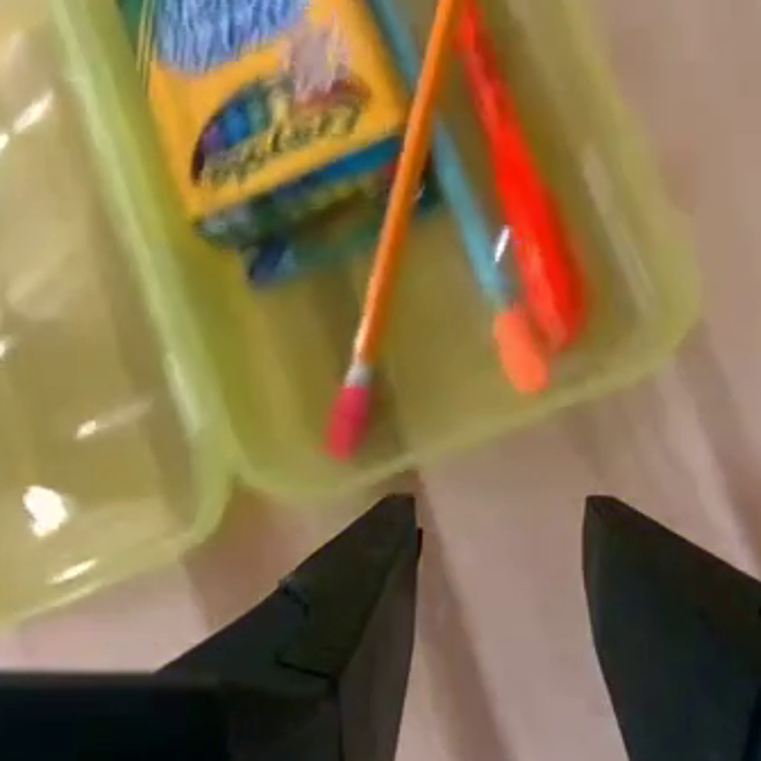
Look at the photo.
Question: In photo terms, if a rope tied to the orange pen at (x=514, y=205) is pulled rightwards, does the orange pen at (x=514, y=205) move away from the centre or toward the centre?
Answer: away from the centre

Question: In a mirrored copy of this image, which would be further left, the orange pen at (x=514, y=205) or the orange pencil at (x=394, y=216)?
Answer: the orange pen

